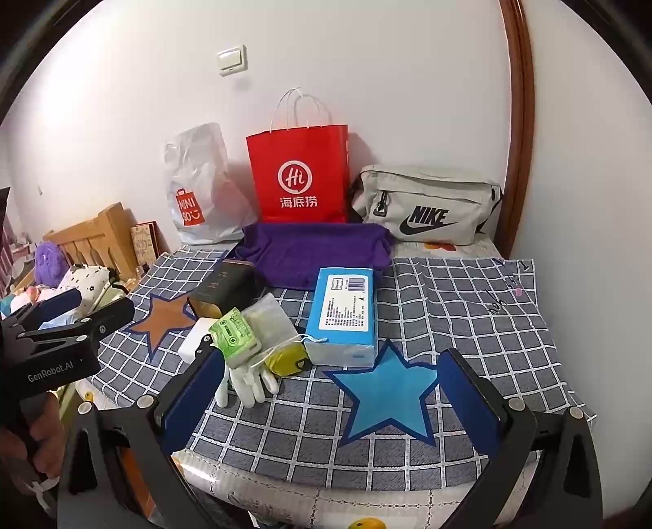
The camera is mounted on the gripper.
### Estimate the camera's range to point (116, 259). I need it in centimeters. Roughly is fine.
84

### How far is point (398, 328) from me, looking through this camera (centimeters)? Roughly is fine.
38

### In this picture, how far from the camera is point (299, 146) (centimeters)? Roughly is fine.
52

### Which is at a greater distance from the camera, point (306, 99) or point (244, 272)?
point (306, 99)

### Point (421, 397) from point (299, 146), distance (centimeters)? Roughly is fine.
55

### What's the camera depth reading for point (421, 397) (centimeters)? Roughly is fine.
28

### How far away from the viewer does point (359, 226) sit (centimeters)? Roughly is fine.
60

